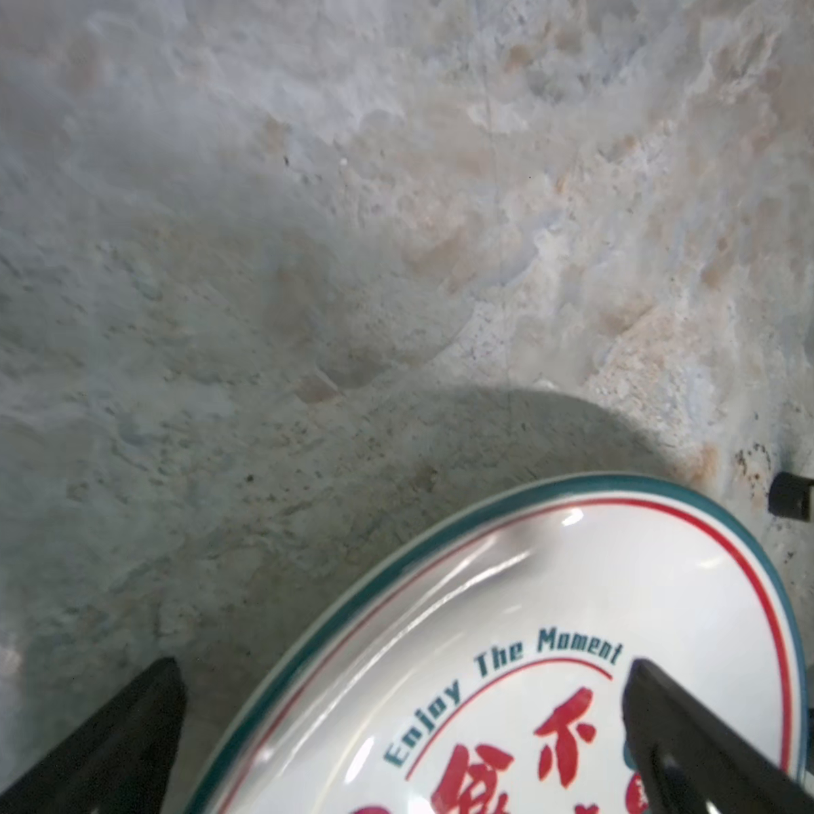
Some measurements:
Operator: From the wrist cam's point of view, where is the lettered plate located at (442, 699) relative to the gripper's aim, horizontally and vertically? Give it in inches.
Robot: 0.4 in right, 0.8 in down
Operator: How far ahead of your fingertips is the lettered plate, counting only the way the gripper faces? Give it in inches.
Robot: 0.4 in
